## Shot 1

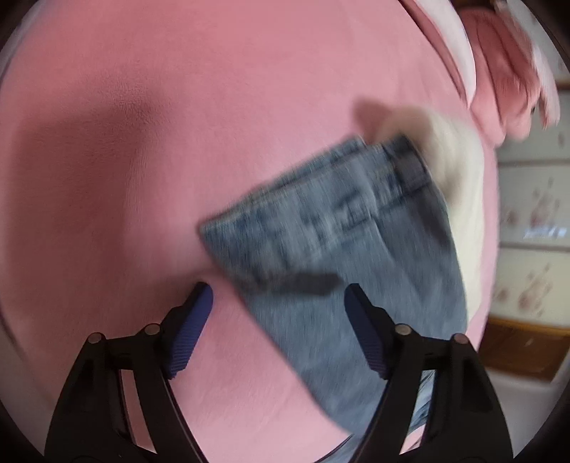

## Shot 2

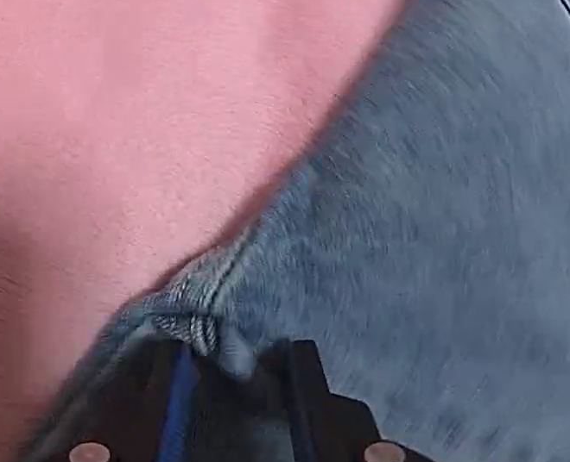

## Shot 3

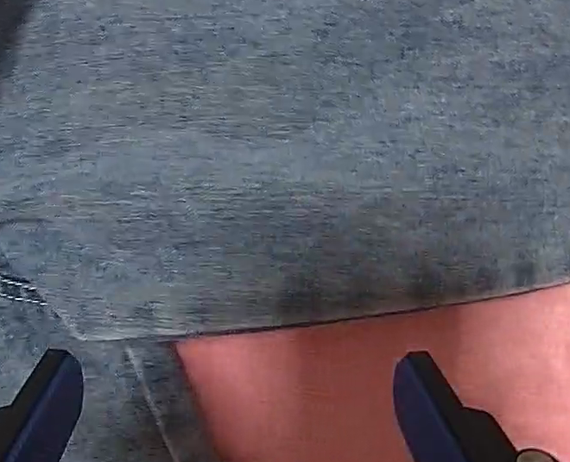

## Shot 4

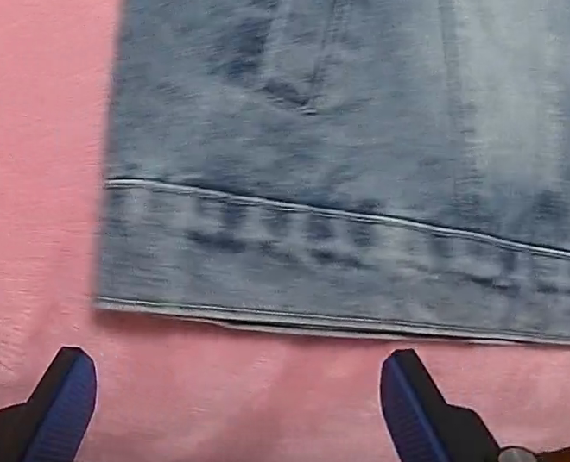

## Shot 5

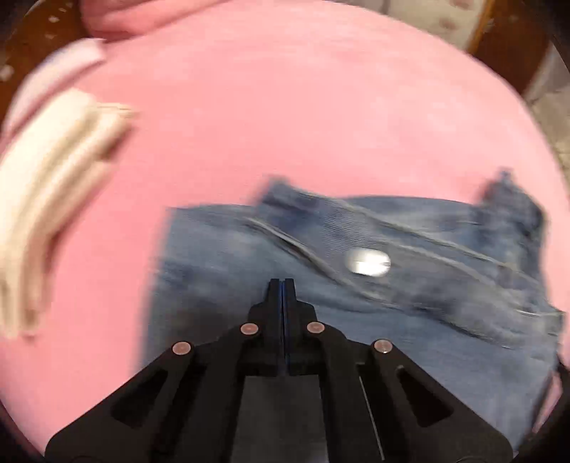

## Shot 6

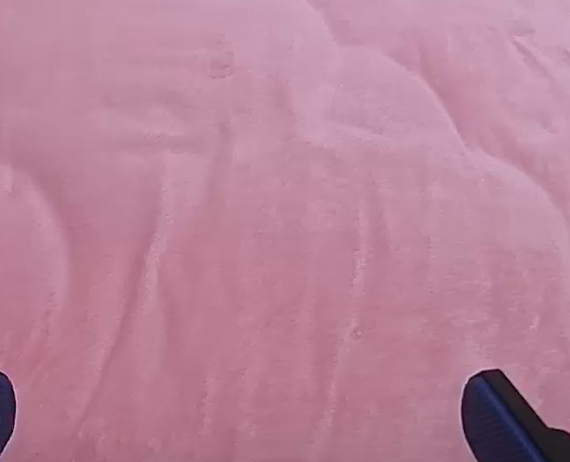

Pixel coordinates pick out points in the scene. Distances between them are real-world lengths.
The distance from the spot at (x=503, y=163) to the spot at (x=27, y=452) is 0.577 meters.
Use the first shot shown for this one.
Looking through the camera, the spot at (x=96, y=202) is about 0.095 meters away.
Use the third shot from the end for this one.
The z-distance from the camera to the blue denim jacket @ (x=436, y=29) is 0.228 meters.
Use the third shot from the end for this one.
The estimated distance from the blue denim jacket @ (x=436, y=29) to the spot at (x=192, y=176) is 0.134 meters.
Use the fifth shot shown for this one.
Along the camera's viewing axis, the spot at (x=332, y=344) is 0.065 meters out.
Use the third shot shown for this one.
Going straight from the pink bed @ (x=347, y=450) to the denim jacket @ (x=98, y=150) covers 0.158 meters.
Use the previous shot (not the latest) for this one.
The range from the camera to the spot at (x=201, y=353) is 0.063 meters.
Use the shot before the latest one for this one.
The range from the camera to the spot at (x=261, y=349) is 0.067 meters.
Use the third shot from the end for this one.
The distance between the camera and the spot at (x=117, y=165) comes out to 0.181 meters.
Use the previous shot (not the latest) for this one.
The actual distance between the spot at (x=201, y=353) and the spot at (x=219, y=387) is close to 0.020 meters.
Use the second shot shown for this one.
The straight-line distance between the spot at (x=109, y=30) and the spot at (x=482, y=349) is 0.135 meters.
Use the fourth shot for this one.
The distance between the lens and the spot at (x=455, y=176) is 0.216 meters.
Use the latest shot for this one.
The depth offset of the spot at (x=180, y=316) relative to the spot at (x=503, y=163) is -0.091 meters.
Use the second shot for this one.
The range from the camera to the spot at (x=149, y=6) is 0.128 meters.
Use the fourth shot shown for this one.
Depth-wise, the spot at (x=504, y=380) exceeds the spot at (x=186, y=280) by 0.039 meters.
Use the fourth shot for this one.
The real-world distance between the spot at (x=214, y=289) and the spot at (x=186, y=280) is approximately 0.010 meters.
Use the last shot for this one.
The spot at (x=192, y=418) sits 0.435 meters from the camera.
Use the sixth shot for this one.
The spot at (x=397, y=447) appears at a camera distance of 0.434 meters.
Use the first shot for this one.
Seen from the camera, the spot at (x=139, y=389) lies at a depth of 0.040 meters.
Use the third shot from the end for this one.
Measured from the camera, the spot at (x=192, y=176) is 0.185 meters away.
